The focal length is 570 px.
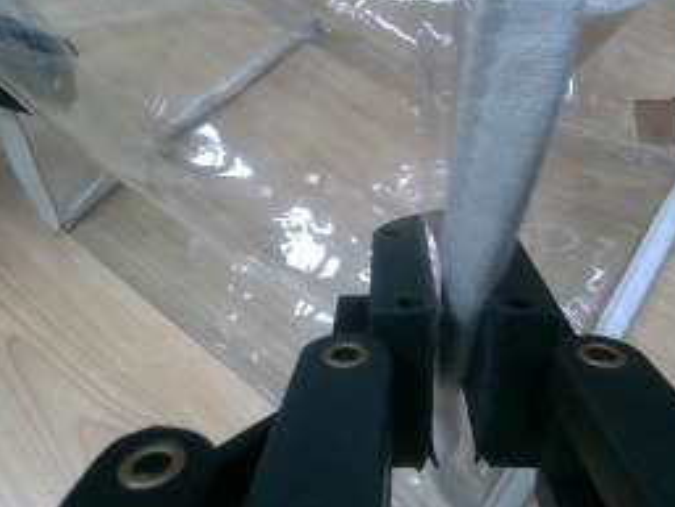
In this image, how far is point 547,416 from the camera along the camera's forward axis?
77 mm

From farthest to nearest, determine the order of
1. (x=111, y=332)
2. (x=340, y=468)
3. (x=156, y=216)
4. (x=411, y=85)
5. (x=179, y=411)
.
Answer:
(x=411, y=85) > (x=156, y=216) > (x=111, y=332) > (x=179, y=411) > (x=340, y=468)

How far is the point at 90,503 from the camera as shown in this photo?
5.4 cm

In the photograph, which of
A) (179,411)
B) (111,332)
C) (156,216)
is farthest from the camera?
(156,216)

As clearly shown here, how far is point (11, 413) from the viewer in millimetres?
239

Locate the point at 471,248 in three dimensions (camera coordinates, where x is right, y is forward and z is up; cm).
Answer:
(2.0, 8.2, 0.1)

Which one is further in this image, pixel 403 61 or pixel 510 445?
pixel 403 61

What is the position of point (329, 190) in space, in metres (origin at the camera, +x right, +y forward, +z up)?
(-0.003, 0.286, 0.032)

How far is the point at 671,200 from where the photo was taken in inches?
9.58

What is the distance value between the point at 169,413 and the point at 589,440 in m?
0.196

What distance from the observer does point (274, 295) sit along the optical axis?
0.830ft

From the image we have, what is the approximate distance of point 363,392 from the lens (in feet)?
0.217

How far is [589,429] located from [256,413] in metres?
0.177

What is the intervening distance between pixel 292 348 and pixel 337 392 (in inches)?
6.78

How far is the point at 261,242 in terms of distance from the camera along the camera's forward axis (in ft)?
0.893

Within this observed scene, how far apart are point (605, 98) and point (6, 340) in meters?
0.314

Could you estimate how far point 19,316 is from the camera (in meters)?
0.268

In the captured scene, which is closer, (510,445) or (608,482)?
(608,482)

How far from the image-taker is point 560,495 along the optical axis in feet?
0.236

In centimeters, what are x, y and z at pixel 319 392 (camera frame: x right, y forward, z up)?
(-0.2, 6.7, -1.6)

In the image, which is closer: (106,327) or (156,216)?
(106,327)

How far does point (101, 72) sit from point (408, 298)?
0.353m

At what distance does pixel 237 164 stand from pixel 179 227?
4.8cm
